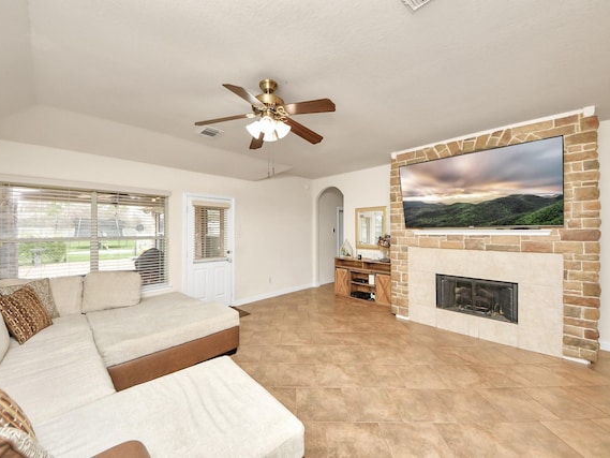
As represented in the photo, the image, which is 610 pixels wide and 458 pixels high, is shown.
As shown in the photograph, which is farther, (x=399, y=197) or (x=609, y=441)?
(x=399, y=197)

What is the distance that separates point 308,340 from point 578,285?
298 centimetres

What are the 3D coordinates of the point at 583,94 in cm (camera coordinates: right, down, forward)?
(258, -125, 241)

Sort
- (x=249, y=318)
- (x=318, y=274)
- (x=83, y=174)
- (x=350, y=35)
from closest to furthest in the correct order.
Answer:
(x=350, y=35)
(x=83, y=174)
(x=249, y=318)
(x=318, y=274)

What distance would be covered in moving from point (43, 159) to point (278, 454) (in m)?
3.84

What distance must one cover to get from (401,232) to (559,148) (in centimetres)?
194

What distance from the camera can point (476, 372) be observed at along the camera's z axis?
248 centimetres

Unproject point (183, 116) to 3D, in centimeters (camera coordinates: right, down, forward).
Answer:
(-129, -119, 250)

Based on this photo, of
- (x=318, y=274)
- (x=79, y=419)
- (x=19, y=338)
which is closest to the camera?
(x=79, y=419)

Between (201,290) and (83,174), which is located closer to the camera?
(83,174)

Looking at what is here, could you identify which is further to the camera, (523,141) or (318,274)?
(318,274)

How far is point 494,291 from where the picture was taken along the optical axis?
324cm

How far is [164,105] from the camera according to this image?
2279mm

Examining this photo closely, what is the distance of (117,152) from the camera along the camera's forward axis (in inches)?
121

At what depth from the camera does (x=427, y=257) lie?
12.2 ft

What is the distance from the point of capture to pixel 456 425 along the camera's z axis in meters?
1.81

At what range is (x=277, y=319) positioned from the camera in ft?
12.3

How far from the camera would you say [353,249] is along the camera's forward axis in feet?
17.1

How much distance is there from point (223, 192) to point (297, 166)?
1.46 m

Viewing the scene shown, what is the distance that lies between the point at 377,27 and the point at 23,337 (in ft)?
11.4

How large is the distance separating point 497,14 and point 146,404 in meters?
2.94

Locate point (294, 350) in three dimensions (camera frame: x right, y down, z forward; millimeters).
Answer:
(-139, 1400, 2801)

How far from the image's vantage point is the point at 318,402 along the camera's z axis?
1.97m
